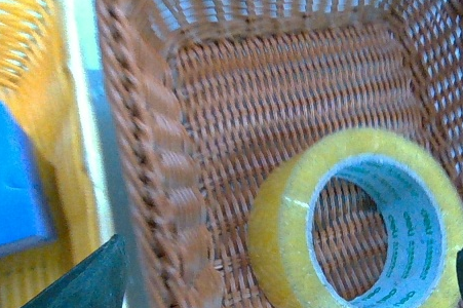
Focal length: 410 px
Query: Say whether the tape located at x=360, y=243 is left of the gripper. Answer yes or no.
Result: no
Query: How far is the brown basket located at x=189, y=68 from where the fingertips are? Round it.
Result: 18 cm
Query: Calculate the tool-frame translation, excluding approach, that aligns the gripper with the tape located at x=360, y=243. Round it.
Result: right 6 cm, down 10 cm
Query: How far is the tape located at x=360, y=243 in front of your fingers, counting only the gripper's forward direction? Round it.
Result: 12 cm
